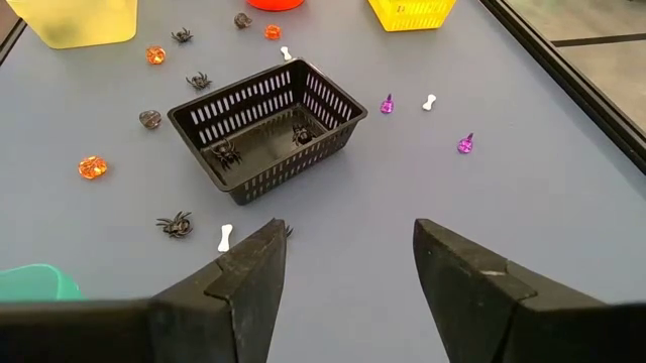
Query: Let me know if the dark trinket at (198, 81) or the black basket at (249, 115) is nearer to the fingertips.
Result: the black basket
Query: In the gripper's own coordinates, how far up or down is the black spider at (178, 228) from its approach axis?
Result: down 8.5 centimetres
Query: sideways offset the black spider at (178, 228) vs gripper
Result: left 13.5 centimetres
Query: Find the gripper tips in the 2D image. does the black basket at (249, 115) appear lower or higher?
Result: higher
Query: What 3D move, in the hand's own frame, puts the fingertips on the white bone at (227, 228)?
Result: left 9.2 centimetres, down 8.5 centimetres and forward 16.0 centimetres
